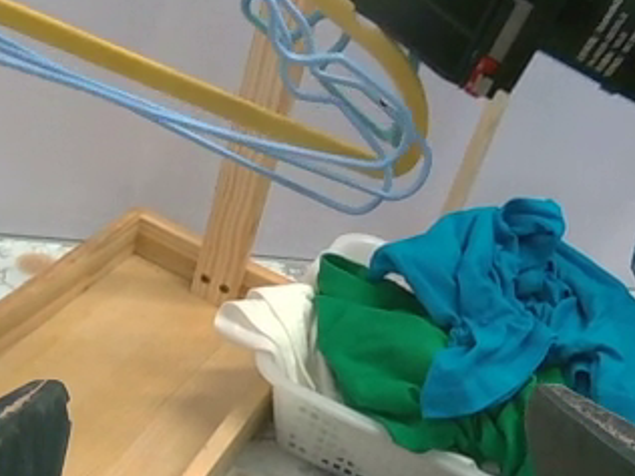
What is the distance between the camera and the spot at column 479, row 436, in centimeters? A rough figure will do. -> around 58 centimeters
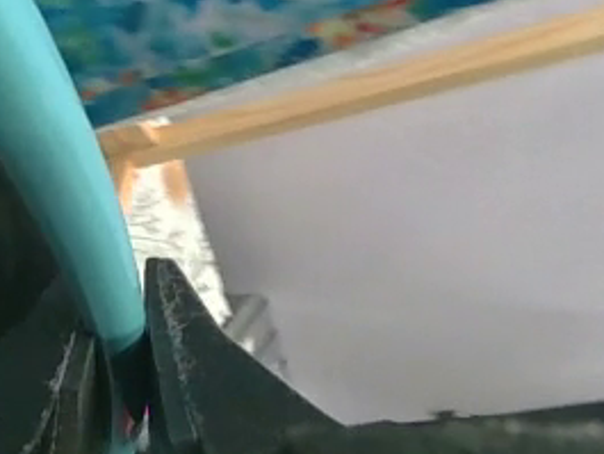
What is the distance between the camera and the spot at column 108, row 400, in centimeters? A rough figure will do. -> around 11 centimeters
